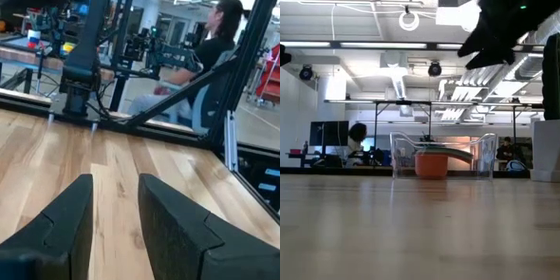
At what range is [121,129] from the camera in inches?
30.68

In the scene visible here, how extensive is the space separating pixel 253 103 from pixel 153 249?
5.622 metres

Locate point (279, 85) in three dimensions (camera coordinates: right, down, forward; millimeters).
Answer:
(2163, -857, 5220)

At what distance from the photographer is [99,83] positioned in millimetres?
722

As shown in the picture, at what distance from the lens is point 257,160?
0.859m

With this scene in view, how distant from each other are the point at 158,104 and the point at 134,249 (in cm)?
45.6

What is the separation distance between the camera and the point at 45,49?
1862mm

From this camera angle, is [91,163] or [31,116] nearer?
[91,163]

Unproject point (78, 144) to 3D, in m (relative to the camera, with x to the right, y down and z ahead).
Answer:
(-0.131, 0.008, 0.637)

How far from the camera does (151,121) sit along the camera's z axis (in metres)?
0.841

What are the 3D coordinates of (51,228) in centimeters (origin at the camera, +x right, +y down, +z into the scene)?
(-1.9, 1.9, 6.4)

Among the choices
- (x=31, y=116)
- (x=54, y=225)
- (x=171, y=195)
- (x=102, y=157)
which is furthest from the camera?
(x=31, y=116)

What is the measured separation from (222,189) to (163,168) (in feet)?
0.383

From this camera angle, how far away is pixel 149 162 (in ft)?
2.119

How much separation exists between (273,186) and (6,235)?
0.750m

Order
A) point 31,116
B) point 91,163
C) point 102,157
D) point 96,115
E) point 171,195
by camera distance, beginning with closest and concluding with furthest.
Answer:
point 171,195, point 91,163, point 102,157, point 31,116, point 96,115

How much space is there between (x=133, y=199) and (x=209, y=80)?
400 millimetres

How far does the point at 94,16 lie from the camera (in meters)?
0.676

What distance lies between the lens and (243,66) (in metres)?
0.753

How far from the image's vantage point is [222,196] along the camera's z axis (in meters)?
0.589

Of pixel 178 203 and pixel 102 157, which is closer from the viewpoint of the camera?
pixel 178 203

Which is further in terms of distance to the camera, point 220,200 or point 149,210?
point 220,200
